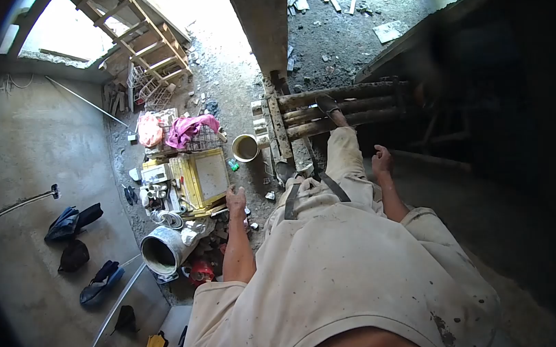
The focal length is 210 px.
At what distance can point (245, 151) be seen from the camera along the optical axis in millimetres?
2623

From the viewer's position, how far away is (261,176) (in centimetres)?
276.1

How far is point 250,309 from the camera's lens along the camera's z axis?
0.22m

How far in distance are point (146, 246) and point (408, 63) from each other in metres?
3.44

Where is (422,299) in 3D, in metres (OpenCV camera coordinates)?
(0.149, 0.135, 0.154)

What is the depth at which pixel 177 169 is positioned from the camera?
2243 mm

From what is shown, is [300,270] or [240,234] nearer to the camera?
[300,270]

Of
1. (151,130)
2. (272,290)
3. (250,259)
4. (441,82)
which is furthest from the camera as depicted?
(151,130)

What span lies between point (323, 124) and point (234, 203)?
2.989 ft

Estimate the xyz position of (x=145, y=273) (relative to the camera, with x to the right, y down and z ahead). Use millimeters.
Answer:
(-2273, 1654, 2763)

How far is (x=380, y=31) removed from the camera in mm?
2515

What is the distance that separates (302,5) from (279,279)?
3.62 meters

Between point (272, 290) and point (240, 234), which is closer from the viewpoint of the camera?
point (272, 290)

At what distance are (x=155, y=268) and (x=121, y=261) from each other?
2.647ft

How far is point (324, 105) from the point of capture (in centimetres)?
118.0

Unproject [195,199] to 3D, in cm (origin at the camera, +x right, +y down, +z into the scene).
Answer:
(-97.3, 29.7, 233.5)

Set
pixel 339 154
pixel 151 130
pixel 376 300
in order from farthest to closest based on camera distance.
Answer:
pixel 151 130 → pixel 339 154 → pixel 376 300

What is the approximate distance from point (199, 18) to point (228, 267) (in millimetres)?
3691

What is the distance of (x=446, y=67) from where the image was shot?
1112 mm

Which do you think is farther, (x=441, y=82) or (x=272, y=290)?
(x=441, y=82)

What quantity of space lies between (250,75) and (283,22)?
85.32 inches

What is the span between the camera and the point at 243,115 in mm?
2789

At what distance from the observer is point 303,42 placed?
8.661ft
